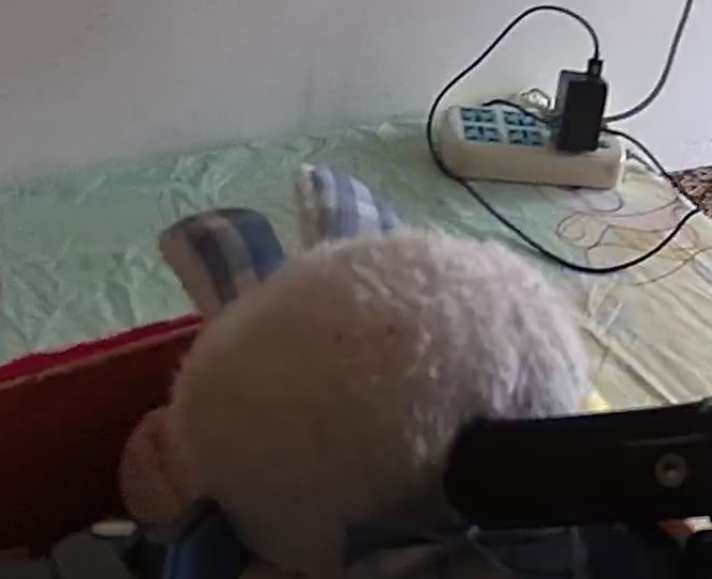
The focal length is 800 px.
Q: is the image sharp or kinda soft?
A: soft and a bit blurry
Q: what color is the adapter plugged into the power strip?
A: The adapter is black.
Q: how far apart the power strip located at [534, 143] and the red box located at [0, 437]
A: Looks like 54.6 cm.
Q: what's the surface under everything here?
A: a wrinkled pale green and yellow cover
